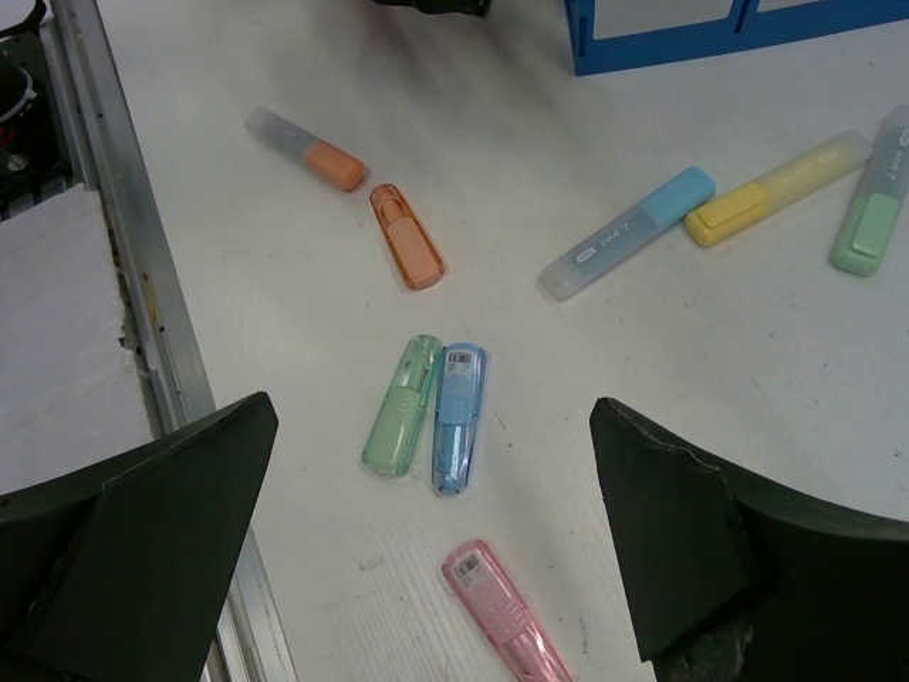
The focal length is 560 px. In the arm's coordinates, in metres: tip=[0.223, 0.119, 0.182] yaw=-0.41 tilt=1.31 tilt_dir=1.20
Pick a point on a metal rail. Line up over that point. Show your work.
Metal rail: pixel (132, 283)
Where the gripper would land: (488, 504)
Gap right in the picture ≈ -0.258 m
Gap up in the picture ≈ 0.163 m
Picture right, in the arm's axes = (cos(yaw), sin(yaw)) = (cos(-0.41), sin(-0.41)) = (0.917, -0.399)
Picture up, in the arm's axes = (-sin(yaw), cos(yaw)) = (0.399, 0.917)
Move = gap right · picture right + gap up · picture up = -0.258 · (0.917, -0.399) + 0.163 · (0.399, 0.917) = (-0.172, 0.252) m
Target = tip + move = (0.223, 0.119) + (-0.172, 0.252) = (0.051, 0.371) m
Distance to move = √((-0.172)² + 0.252²) = 0.305 m
Lined up before moving (within 0.02 m)? 0.305 ≥ 0.02, so no
